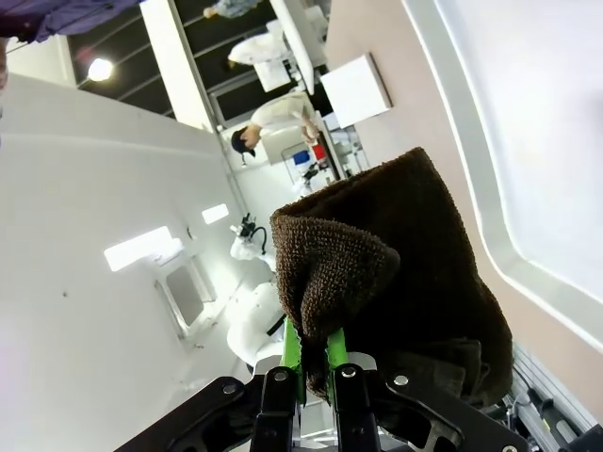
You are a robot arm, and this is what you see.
quick check: pixel column 551, row 93 or pixel column 143, row 50 closer to cam?
1. pixel column 551, row 93
2. pixel column 143, row 50
=> 1
Work out how far pixel column 274, row 147 is from the camera's viewpoint.
1. 6.46 m
2. 4.48 m
=> 1
Pixel column 106, row 229 and pixel column 474, row 172: which one is nearer to the camera?
1. pixel column 106, row 229
2. pixel column 474, row 172
=> 2
